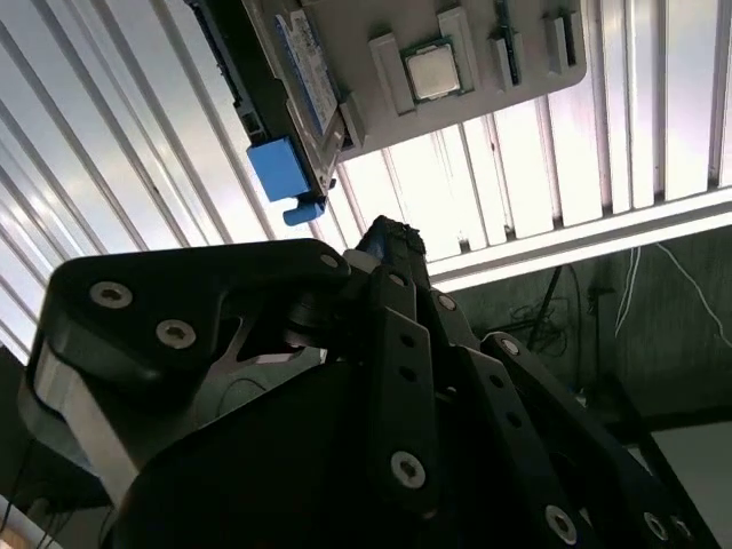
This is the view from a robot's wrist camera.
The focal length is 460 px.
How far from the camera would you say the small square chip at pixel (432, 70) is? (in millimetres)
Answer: 310
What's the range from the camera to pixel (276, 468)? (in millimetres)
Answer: 64
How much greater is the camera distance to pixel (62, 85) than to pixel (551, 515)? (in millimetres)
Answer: 277
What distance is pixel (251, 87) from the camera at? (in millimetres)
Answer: 189
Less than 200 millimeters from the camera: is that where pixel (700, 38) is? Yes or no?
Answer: No.
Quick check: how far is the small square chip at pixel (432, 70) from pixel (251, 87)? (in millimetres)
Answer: 165
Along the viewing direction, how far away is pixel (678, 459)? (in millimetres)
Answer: 1579
